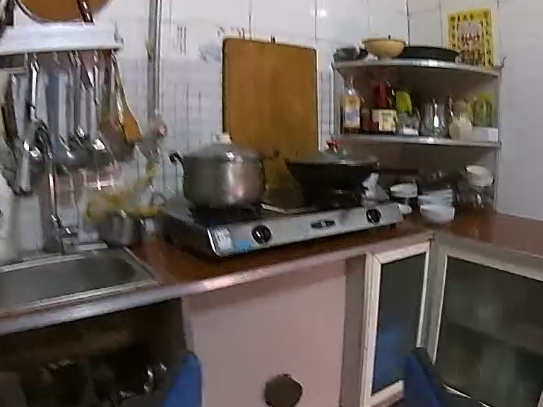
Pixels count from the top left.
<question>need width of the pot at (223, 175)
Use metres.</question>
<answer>Somewhere near 0.242 m.</answer>
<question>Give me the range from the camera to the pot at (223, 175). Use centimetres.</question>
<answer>I'd say 117.1 cm.</answer>
